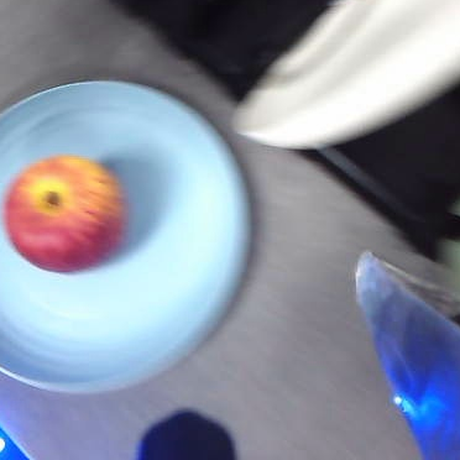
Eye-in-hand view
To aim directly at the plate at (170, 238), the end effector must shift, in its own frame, down.
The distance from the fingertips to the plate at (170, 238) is 238 mm.
